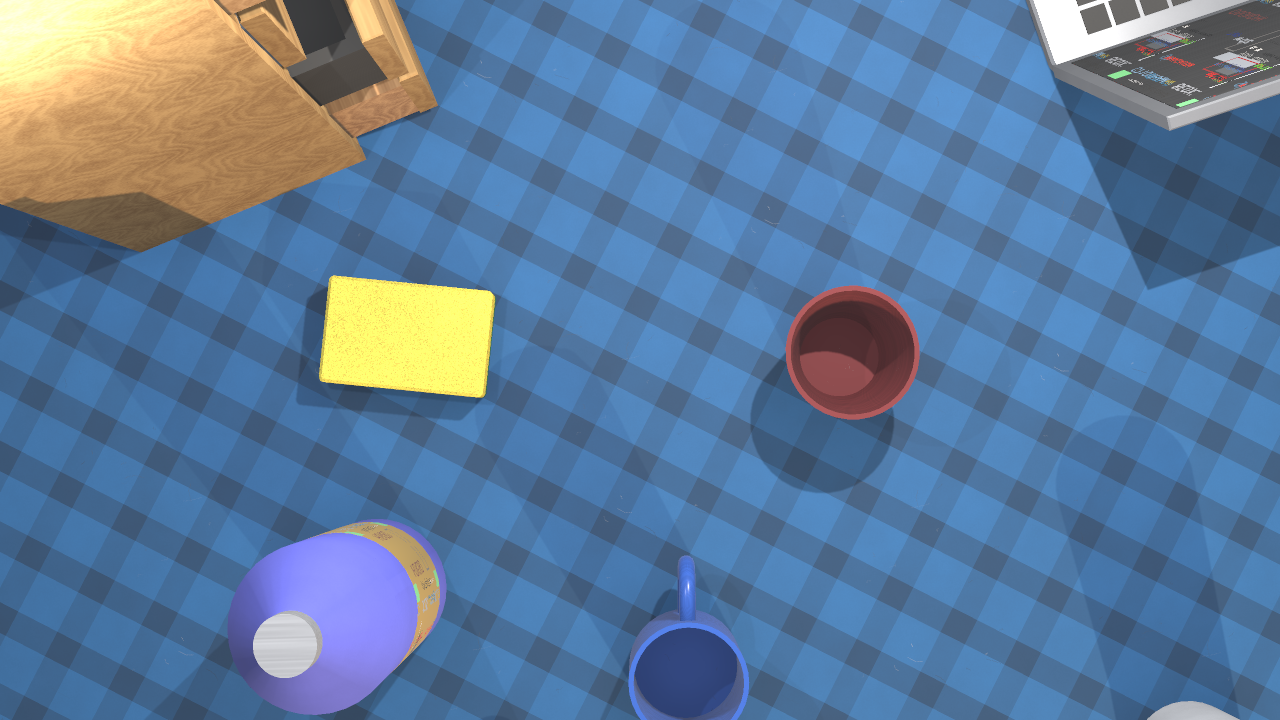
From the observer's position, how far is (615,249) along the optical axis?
120.7cm

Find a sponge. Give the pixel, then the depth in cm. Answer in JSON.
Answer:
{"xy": [407, 336], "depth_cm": 117.5}

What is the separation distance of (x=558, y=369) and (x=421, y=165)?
0.513ft

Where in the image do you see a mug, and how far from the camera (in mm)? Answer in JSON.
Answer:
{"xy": [687, 663], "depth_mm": 1194}

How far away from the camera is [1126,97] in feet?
3.53

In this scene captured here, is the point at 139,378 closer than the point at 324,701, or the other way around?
the point at 324,701

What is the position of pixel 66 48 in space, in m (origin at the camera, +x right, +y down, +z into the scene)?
(-0.225, -0.122, 0.745)

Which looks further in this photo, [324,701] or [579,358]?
[579,358]

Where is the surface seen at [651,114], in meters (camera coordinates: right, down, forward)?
(0.007, -0.156, 1.210)

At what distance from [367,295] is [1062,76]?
453 millimetres

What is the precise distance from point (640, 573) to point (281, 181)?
33.1cm

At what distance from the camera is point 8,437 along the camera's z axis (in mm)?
1203

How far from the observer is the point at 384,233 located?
1.21 metres

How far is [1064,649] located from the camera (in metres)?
1.20

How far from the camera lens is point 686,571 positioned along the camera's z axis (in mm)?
1134

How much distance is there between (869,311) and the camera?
3.824 ft

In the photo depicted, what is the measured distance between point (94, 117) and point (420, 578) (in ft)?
1.14

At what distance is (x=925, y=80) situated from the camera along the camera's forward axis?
3.973ft

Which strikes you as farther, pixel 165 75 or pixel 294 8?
pixel 294 8
